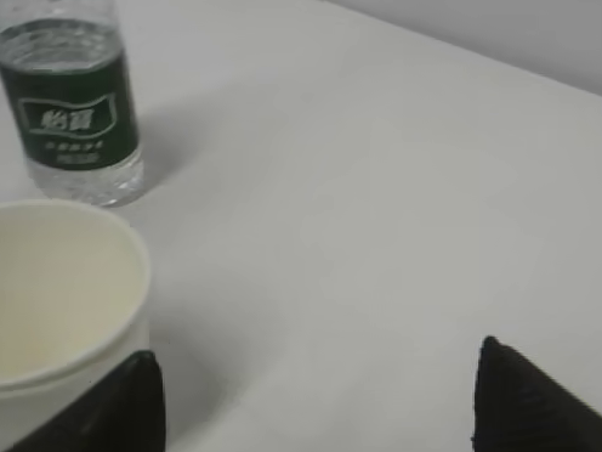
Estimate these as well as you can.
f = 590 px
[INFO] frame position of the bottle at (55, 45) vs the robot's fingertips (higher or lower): higher
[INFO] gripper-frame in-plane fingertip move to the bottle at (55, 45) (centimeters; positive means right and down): (-12.0, -5.0)
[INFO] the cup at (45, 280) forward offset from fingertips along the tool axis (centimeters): 10.8
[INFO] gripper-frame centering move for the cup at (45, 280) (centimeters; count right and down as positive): (-10.3, 2.7)
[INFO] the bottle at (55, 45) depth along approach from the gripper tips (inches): 7.9
